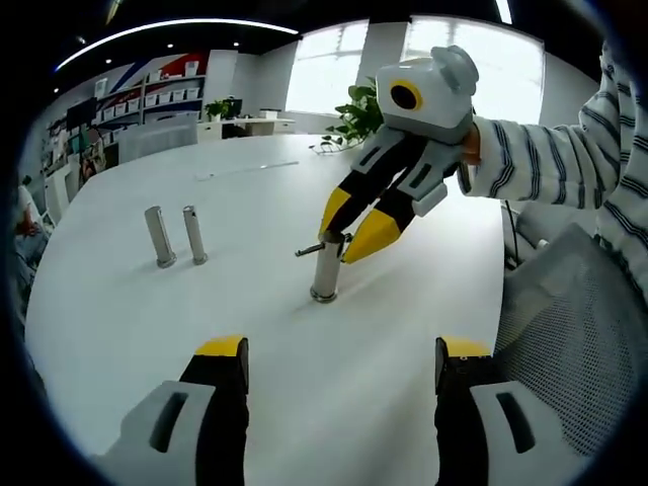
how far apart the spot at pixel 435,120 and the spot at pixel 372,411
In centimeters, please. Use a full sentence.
The straight-line distance between the spot at pixel 435,120 and the spot at pixel 372,411 is 21.2 centimeters.
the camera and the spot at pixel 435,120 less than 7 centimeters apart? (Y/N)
N
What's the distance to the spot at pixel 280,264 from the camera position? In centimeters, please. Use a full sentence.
In this image, the depth of the spot at pixel 280,264 is roughly 22.3 centimeters.
